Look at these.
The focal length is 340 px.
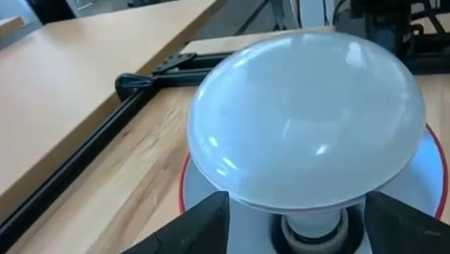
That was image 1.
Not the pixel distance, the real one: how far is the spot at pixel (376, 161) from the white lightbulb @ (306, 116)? About 2.8 centimetres
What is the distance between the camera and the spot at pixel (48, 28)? About 127.1 centimetres
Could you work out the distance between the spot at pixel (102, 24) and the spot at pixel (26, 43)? About 28.3 centimetres
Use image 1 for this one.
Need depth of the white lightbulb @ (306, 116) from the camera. About 12.0 centimetres
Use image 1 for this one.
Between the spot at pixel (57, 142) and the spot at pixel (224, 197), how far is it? About 51.4 centimetres
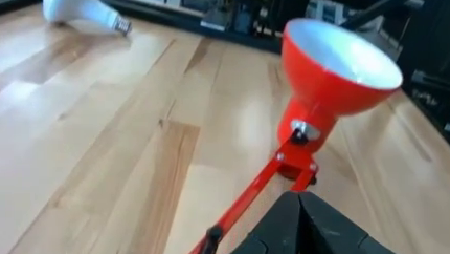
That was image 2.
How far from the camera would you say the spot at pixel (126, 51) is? About 56.0 centimetres
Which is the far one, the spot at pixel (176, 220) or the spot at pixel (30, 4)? The spot at pixel (30, 4)
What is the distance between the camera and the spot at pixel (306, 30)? About 34.7 centimetres
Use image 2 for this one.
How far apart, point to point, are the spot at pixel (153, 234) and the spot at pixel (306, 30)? About 24.3 centimetres
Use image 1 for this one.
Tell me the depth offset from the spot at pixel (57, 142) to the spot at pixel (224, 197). About -44.8 centimetres
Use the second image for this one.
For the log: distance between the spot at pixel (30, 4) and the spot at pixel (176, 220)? About 55.6 centimetres
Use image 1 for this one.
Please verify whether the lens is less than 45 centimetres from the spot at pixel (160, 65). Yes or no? No
